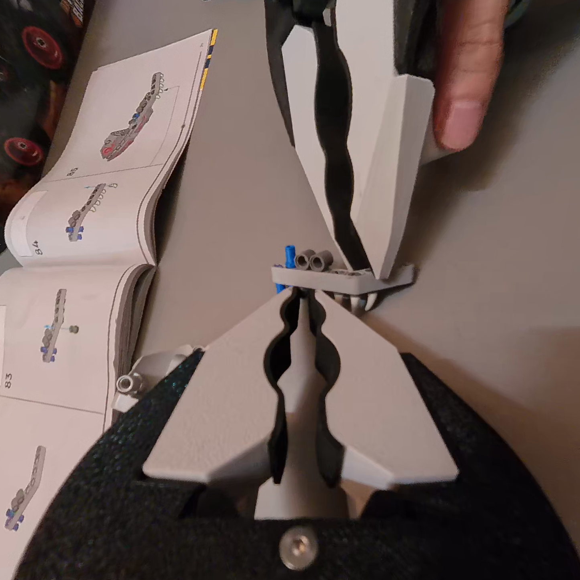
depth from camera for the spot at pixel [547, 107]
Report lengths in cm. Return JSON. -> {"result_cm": 15}
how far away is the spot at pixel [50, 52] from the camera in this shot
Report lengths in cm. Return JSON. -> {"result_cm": 32}
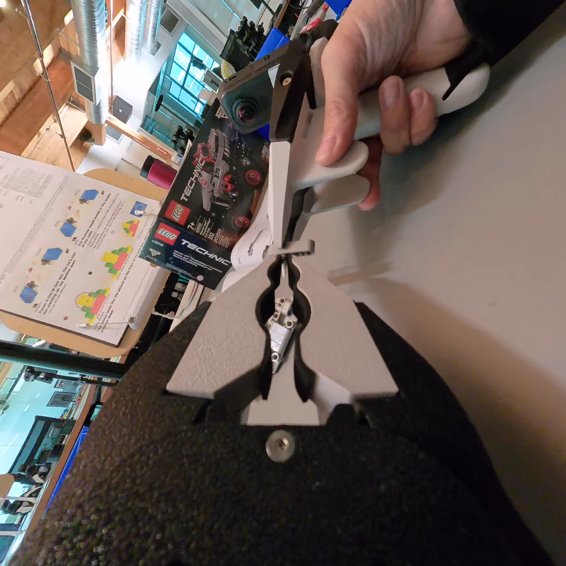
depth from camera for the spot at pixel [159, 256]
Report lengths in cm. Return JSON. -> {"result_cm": 40}
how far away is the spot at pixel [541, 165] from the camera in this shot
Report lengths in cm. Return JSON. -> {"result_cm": 12}
